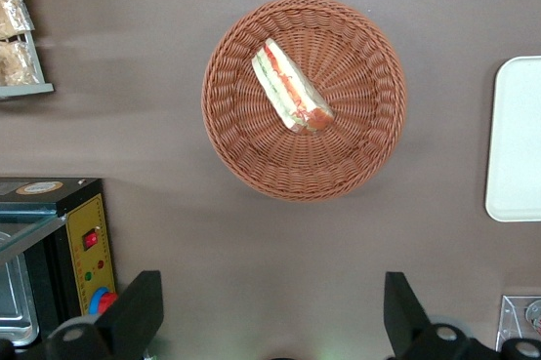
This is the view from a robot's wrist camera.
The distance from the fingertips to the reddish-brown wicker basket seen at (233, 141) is 44.0 cm.
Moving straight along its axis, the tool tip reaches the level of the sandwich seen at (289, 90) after 34.2 cm.
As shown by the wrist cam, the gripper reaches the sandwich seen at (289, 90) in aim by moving up.
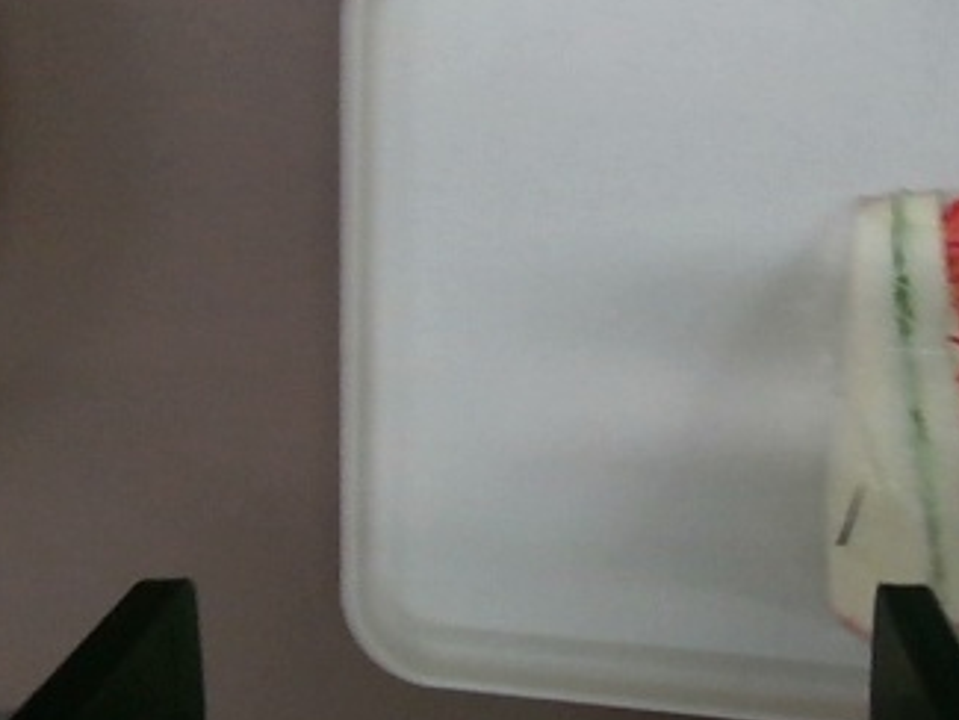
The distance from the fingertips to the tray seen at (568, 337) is 22.8 cm.
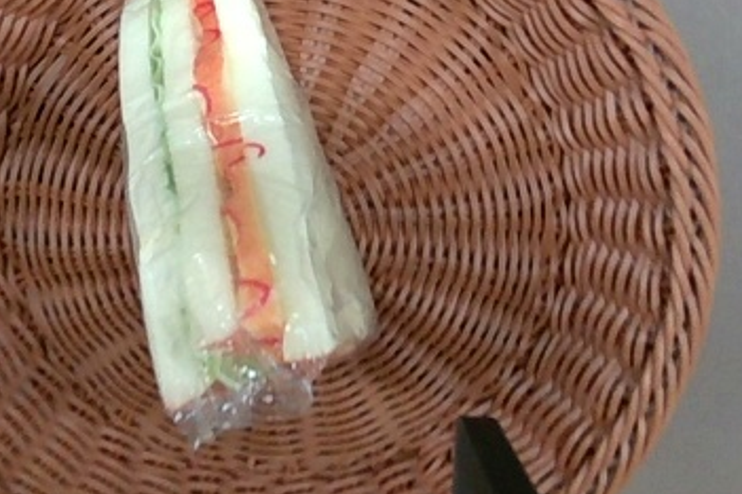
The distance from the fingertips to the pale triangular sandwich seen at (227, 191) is 7.5 cm.
